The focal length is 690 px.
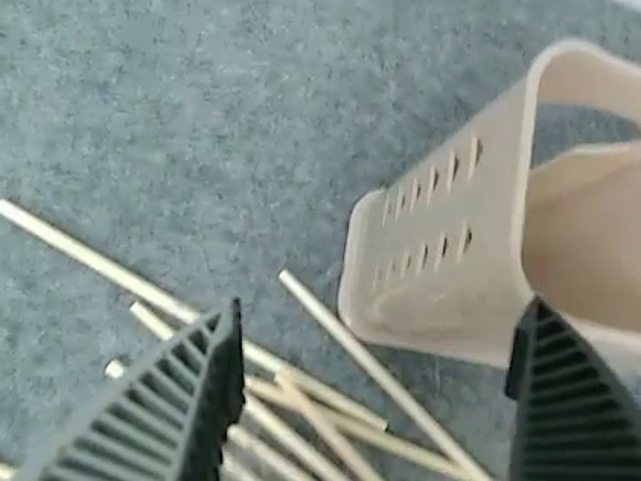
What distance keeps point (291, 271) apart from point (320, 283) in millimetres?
14

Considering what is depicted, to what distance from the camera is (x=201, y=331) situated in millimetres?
121

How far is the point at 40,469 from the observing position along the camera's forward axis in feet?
0.289

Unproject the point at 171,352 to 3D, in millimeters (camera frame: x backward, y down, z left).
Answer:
(-115, 19, 25)

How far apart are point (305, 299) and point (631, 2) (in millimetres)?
234

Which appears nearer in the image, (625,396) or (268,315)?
(625,396)

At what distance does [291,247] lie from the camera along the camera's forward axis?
0.997 ft

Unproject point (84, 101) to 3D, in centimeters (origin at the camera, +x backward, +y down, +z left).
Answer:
(-29.1, -5.9, 10.0)

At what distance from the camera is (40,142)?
28.3cm

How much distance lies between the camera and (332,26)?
325 millimetres

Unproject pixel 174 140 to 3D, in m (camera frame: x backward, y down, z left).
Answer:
(-0.300, -0.043, 0.064)

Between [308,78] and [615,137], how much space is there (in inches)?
6.37

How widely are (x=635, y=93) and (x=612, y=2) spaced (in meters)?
0.182

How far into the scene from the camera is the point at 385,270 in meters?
0.267

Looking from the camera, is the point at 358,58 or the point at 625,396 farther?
the point at 358,58

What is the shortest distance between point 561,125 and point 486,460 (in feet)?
0.546

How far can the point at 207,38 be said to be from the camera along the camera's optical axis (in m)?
0.310

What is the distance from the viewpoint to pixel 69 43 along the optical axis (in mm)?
293

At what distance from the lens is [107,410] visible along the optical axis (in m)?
0.101

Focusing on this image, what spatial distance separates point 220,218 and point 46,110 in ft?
0.277

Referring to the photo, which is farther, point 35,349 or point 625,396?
point 35,349
